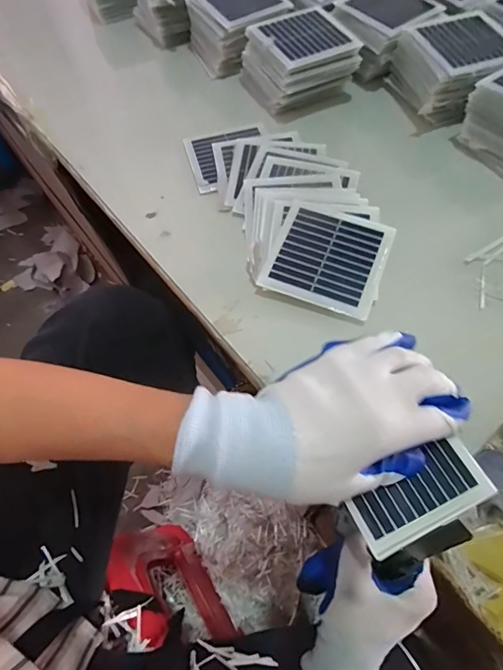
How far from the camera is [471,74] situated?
0.417 metres

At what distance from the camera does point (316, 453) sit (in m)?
0.219

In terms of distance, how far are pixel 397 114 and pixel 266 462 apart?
452 millimetres

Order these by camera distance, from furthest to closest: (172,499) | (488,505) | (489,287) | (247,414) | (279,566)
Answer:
(172,499) > (279,566) > (488,505) > (489,287) > (247,414)

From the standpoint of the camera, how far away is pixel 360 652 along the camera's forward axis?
0.271 metres

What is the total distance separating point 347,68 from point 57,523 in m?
0.562

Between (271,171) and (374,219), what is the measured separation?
0.119 m

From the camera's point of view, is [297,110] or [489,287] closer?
[489,287]

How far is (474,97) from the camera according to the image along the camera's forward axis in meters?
0.412

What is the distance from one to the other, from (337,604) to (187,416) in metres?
0.173

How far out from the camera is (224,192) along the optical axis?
0.419 meters

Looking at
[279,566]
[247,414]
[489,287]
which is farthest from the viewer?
[279,566]

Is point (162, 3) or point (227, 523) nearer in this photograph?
point (162, 3)

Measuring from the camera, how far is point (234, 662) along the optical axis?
0.407m

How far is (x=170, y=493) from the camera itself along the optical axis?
3.318ft

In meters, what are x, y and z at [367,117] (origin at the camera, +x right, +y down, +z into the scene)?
(0.139, -0.259, 0.493)

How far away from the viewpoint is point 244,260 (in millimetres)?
376

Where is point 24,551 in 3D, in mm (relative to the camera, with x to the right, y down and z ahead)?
(-205, 196, 374)

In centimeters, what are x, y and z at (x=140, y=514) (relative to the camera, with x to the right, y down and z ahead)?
(-26.8, 43.4, 100.1)

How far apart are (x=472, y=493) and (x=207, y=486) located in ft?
2.678

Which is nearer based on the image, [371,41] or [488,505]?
[371,41]

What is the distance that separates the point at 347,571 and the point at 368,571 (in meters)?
0.014

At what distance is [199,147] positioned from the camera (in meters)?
0.457
